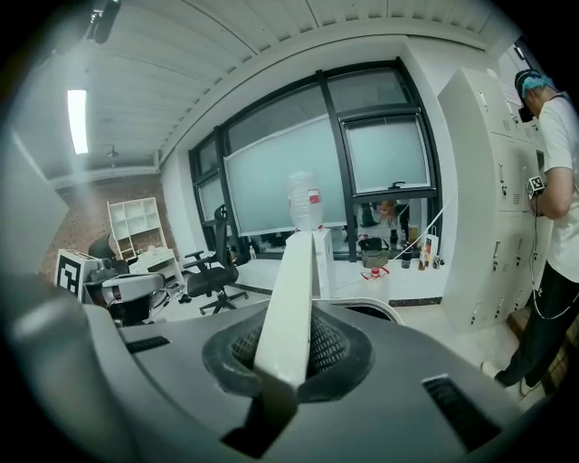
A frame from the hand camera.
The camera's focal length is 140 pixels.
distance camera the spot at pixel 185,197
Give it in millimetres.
2181 mm.
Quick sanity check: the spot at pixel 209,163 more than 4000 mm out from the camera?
Nope.
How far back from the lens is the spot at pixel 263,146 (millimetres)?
1596 mm.
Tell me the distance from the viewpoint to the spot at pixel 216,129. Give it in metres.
1.739 m.
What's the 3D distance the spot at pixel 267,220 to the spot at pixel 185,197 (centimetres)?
179.1 cm.
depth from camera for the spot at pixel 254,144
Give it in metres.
1.632 m.
